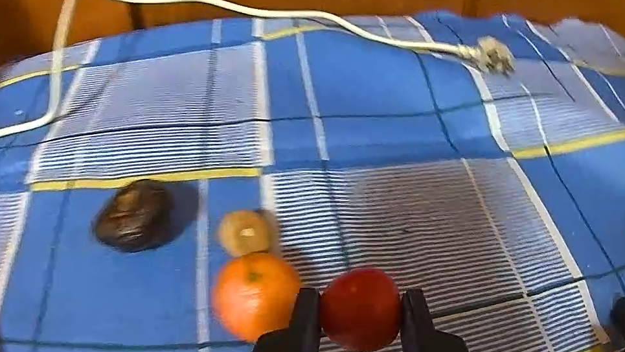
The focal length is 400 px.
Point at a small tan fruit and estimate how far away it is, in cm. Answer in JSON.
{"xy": [245, 231], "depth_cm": 18.8}
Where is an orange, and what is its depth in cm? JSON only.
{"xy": [253, 301], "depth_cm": 15.4}
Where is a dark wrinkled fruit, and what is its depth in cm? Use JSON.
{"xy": [133, 215], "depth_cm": 17.6}
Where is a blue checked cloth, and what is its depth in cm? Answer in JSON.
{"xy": [427, 107], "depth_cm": 29.4}
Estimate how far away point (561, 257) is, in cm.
22.1
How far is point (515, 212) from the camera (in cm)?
24.1
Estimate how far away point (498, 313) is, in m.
0.193
